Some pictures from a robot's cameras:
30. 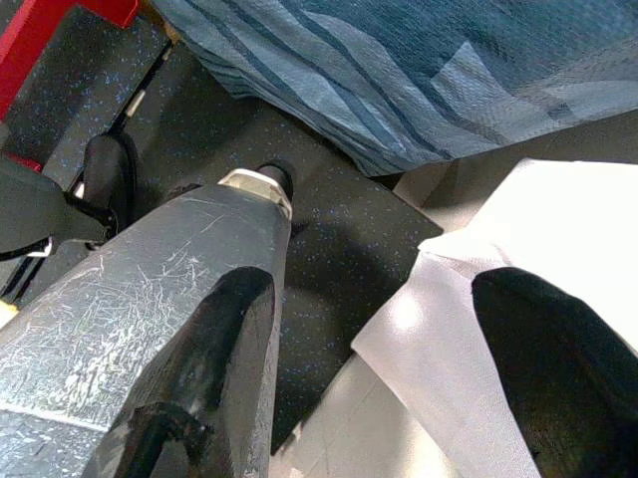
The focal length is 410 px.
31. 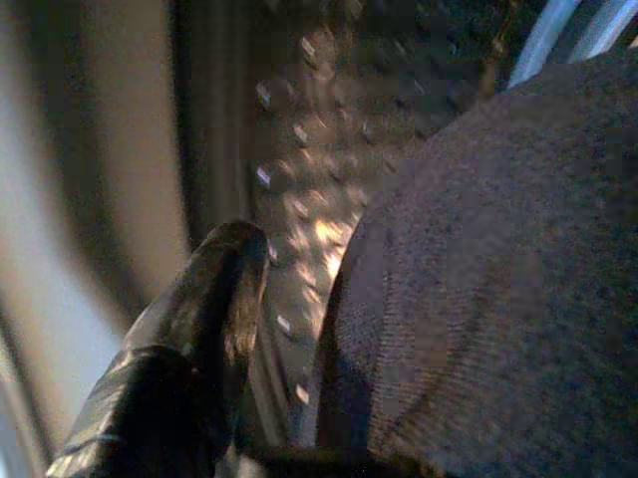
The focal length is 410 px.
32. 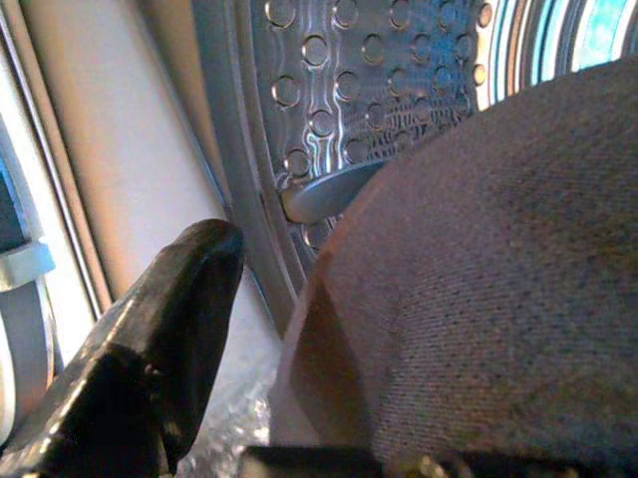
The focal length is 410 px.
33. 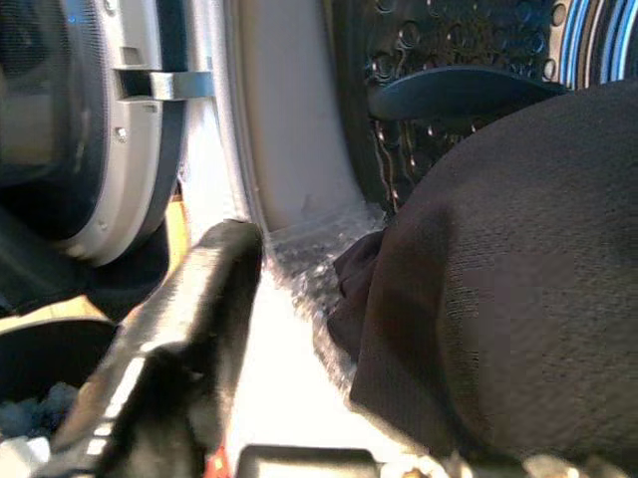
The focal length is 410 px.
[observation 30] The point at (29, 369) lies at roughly 86 mm from the camera.
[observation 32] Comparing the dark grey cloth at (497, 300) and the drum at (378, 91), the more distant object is the drum.
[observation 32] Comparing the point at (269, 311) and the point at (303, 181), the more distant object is the point at (303, 181).
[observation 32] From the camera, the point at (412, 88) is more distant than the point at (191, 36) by 186 mm.
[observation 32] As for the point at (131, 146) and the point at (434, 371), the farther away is the point at (131, 146).
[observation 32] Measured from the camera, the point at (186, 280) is 69 mm away.
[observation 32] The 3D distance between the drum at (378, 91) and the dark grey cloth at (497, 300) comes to 327 mm.
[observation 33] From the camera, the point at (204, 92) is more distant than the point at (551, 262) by 165 mm.
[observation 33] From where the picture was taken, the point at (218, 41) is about 220 mm away.
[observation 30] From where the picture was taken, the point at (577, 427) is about 65 mm away.
